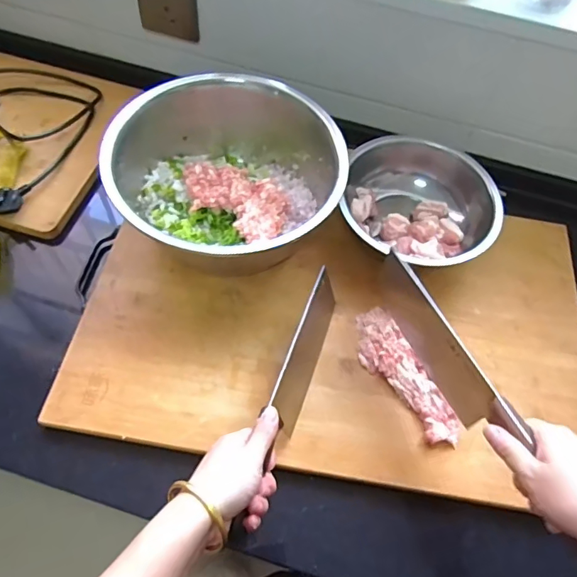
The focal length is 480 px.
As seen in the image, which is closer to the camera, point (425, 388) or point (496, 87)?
point (425, 388)

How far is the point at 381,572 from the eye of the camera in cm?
47.2

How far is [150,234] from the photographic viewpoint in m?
0.483

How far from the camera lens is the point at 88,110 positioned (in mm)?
714

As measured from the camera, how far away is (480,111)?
2.137 feet

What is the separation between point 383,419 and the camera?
0.523m

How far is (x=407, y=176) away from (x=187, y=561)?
50.4 cm

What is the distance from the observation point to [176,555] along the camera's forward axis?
330 mm

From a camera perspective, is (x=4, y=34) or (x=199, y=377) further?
(x=4, y=34)

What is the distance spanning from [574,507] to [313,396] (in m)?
0.261

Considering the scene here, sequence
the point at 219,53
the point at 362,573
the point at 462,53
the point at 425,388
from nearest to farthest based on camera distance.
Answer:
the point at 362,573 → the point at 425,388 → the point at 462,53 → the point at 219,53

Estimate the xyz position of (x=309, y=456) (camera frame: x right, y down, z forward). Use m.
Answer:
(0.022, 0.173, 0.490)

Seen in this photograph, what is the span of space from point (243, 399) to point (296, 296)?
0.454 feet

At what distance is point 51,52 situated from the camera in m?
0.766

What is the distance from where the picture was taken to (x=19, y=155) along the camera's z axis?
65.8 centimetres

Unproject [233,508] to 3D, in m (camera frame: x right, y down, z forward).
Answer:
(-0.042, 0.166, 0.360)

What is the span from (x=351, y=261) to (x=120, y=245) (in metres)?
0.295

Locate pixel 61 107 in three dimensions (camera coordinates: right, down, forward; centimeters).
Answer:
(-33.3, -26.6, 70.1)

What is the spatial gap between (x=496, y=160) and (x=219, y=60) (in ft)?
1.434

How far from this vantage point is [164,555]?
327 millimetres

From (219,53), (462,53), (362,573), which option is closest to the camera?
(362,573)

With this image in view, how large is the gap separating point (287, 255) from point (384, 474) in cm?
28.3

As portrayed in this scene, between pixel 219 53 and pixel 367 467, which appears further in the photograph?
pixel 219 53
